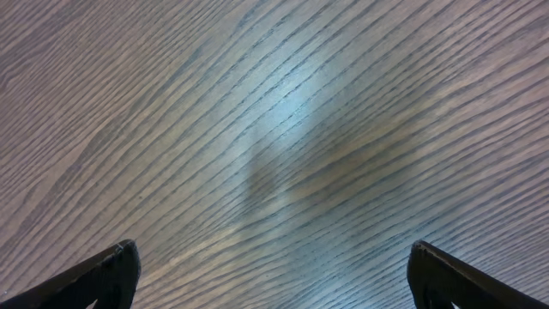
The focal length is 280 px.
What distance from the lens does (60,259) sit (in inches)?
9.64

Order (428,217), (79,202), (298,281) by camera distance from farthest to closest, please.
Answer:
1. (79,202)
2. (298,281)
3. (428,217)

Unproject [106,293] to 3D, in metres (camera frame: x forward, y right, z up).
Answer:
(0.079, -0.047, -0.040)

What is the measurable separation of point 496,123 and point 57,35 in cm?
32.7

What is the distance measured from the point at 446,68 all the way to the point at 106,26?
246 millimetres

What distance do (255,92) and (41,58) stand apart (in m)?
0.18

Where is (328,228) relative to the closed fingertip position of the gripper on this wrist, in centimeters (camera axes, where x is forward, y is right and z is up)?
(10.7, 4.2, -2.0)

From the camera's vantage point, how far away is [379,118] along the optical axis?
187 mm

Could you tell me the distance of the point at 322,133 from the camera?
19.5 centimetres

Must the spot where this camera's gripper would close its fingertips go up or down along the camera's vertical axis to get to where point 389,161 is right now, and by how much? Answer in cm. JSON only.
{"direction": "up", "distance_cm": 2.9}

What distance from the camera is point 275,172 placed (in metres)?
0.20

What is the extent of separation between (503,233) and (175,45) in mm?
262

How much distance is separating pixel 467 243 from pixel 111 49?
295 mm

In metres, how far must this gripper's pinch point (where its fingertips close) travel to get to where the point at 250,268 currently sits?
0.13

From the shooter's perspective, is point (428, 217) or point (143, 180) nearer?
point (428, 217)

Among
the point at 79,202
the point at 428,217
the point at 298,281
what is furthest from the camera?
the point at 79,202

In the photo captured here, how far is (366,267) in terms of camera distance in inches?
7.90

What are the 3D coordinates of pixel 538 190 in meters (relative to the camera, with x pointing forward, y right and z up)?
(0.177, 0.171, -0.024)

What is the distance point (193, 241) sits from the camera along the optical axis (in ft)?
0.73

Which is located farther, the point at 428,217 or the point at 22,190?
the point at 22,190

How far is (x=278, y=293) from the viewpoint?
214 millimetres

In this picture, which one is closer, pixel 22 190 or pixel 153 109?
pixel 153 109

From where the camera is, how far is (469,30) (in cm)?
17.3

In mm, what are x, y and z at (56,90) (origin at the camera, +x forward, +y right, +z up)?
(226, -177, 51)

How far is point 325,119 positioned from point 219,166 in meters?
0.09

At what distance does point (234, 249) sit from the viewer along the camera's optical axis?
21.6 cm

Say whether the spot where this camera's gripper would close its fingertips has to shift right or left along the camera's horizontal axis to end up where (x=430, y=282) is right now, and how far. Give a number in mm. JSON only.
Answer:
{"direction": "right", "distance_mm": 47}
